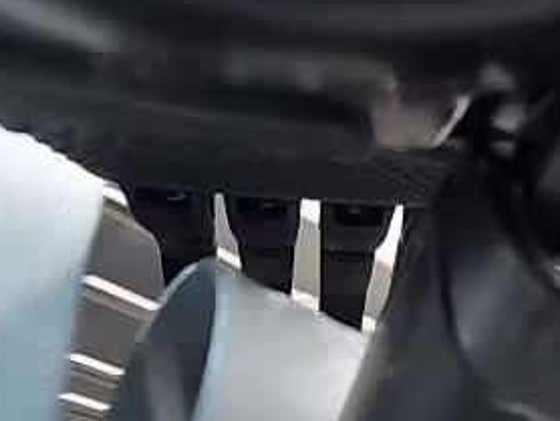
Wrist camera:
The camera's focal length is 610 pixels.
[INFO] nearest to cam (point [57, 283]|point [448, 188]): Point [448, 188]
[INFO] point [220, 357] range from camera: 4.2 in
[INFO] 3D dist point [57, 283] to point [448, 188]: 3.4 in
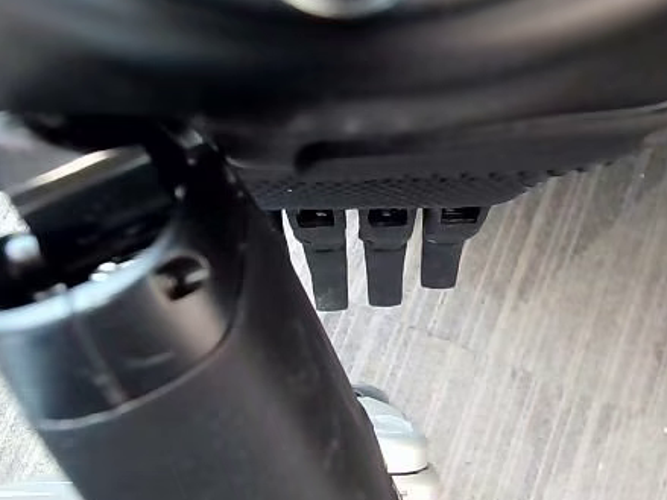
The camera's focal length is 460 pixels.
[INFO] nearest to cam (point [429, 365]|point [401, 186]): Point [401, 186]
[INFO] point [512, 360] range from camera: 20.6 in
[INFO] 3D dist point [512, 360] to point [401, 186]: 19.7 in
